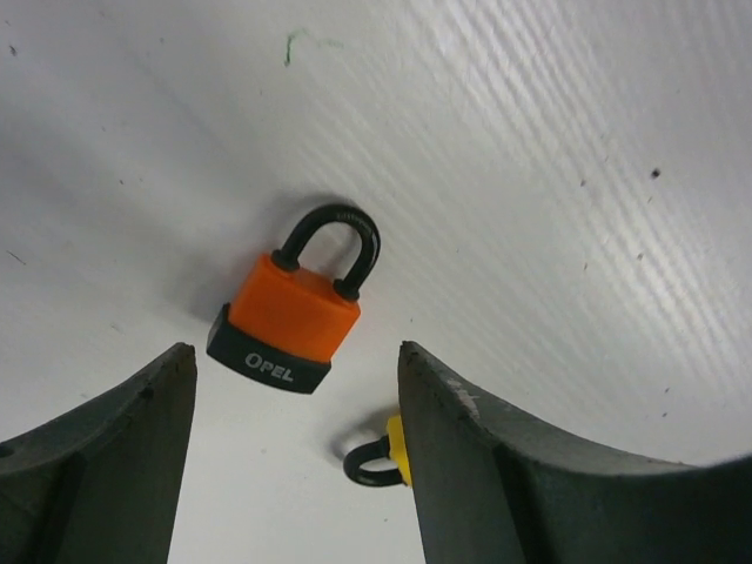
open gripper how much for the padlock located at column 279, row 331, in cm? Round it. The span of the padlock located at column 279, row 331 from edge to edge is 4 cm.
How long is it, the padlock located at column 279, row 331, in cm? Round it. Judging from the image, the padlock located at column 279, row 331 is about 7 cm long.
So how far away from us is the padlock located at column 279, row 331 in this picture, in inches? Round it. Along the camera's viewing axis, the padlock located at column 279, row 331 is 7 in out.
